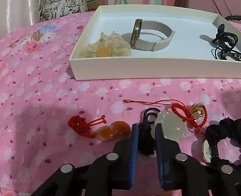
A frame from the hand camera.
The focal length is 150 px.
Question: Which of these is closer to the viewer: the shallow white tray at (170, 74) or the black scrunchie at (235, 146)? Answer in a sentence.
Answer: Of the two, the shallow white tray at (170, 74) and the black scrunchie at (235, 146), the one nearest the camera is the black scrunchie.

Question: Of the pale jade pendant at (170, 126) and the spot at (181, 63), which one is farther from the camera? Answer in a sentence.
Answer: Ranking the spot at (181, 63) and the pale jade pendant at (170, 126) by depth, the farther comes out as the spot at (181, 63).

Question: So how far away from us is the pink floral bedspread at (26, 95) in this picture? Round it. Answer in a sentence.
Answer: The z-distance from the camera to the pink floral bedspread at (26, 95) is 0.17 meters.

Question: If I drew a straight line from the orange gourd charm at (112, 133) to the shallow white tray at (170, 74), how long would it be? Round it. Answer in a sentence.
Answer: The orange gourd charm at (112, 133) and the shallow white tray at (170, 74) are 0.10 meters apart.

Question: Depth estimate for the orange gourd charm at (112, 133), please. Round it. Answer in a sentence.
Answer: The camera depth at the orange gourd charm at (112, 133) is 0.13 meters.

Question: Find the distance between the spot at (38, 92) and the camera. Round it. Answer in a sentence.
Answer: The z-distance from the camera to the spot at (38, 92) is 0.18 meters.

